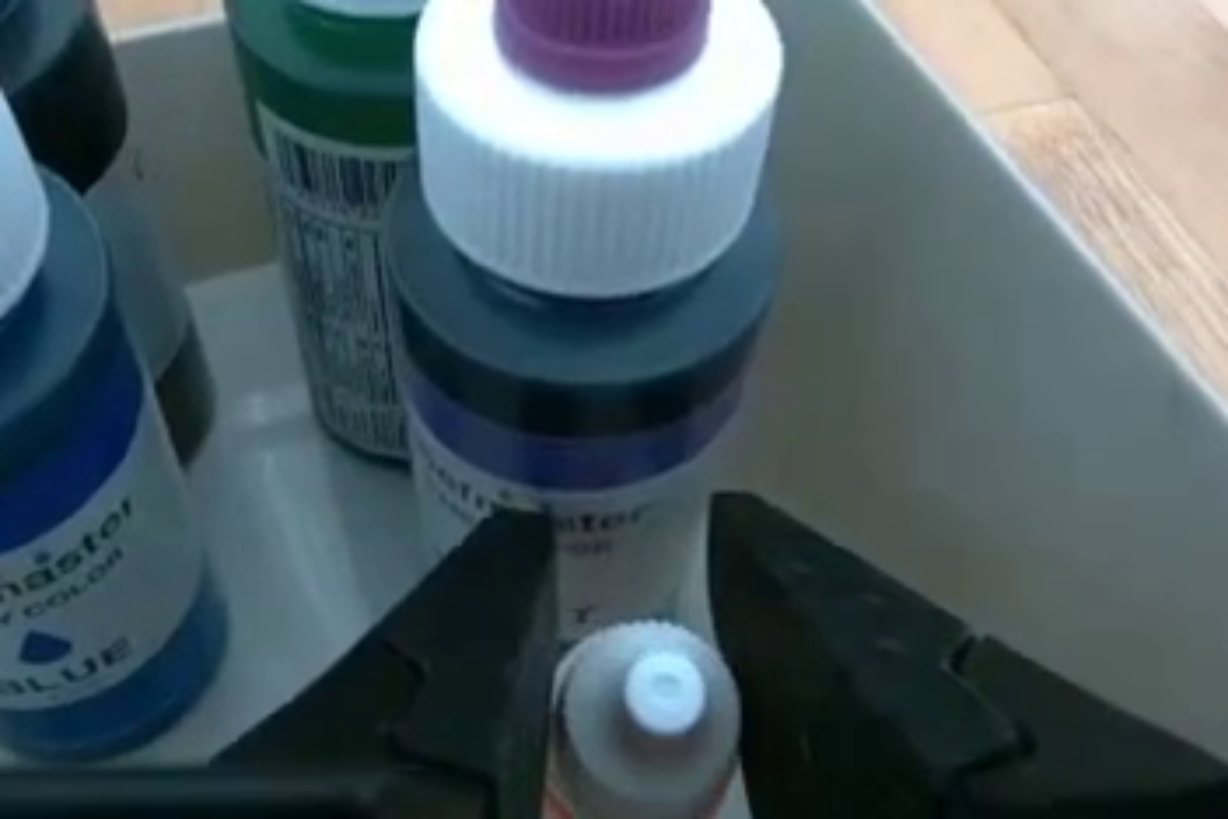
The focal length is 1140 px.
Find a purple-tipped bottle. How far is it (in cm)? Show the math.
Position in the image: (575, 229)
Edge pixels: (420, 164), (759, 176)
Apparent size = sqrt((759 - 420)^2 + (176 - 164)^2) = 339 px
True size: about 2.7 cm
Distance = focal length * true size / apparent size = 1140 * 2.7 / 339 = 9.1 cm
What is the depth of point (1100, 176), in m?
0.219
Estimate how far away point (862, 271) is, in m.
0.131
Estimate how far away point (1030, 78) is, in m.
0.236
